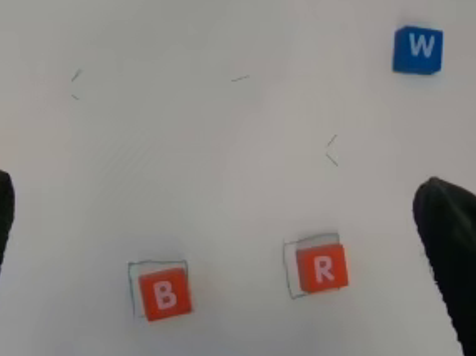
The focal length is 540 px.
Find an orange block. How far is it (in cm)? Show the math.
Position in the image: (165, 286)
Endpoints: (141, 299), (189, 289)
Size in pixels = √((189 − 141)² + (299 − 289)²) = 49 px
True size ≈ 3.2 cm
Depth = focal length × true size ÷ size in pixels = 540 × 3.2 ÷ 49 = 35.3 cm
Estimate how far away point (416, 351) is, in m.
0.40
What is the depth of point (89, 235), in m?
0.36
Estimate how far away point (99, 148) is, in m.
0.36
